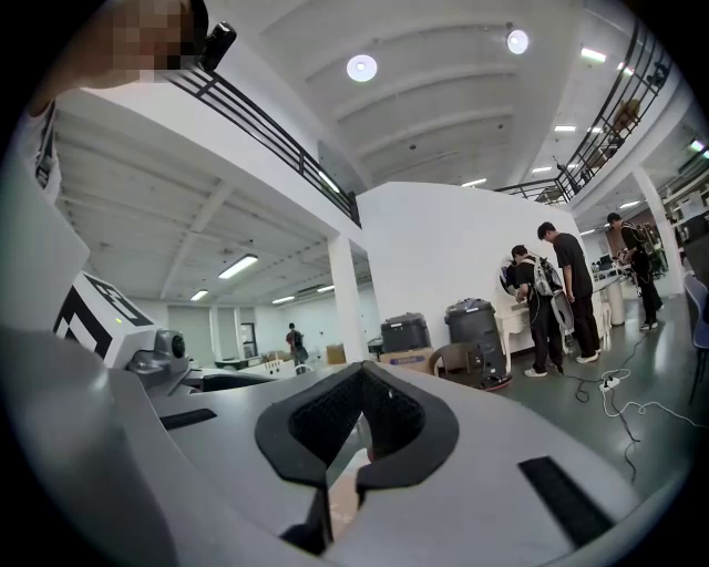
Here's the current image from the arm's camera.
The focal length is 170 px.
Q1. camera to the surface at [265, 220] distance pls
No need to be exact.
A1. The depth is 1.9 metres.

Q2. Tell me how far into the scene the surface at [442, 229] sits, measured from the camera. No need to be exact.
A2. Close to 2.5 metres.

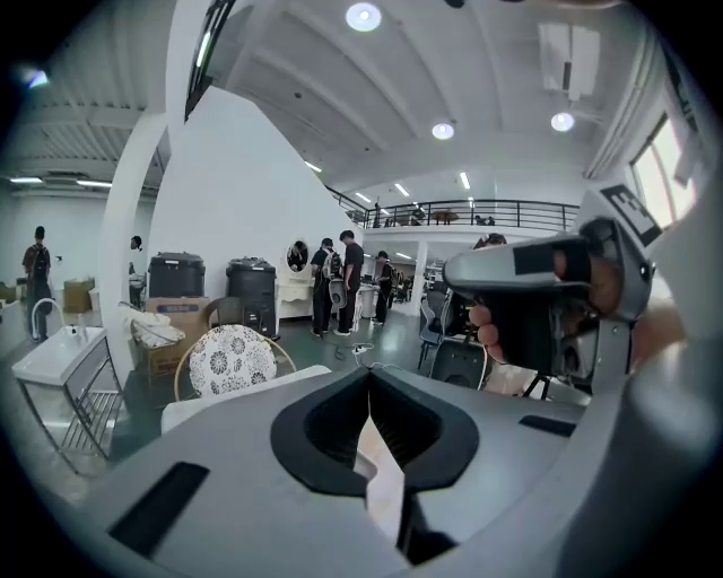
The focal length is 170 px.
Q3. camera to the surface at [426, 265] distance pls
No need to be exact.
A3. The depth is 5.1 metres.

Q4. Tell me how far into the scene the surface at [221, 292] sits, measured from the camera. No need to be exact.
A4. Close to 2.0 metres.

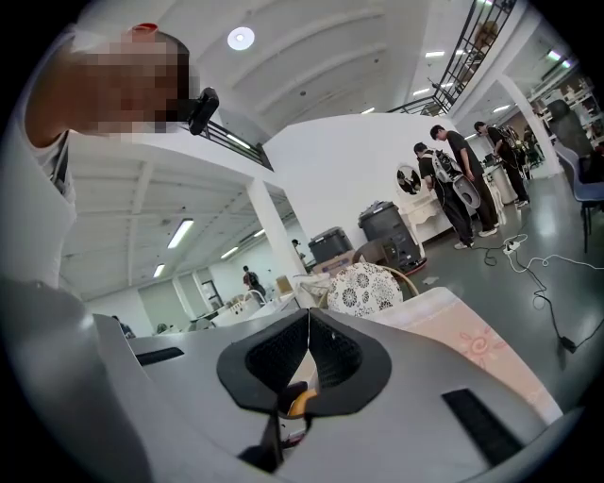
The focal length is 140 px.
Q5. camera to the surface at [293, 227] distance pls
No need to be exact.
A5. The depth is 5.4 metres.

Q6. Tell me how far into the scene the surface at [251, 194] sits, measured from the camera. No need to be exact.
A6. Close to 2.1 metres.

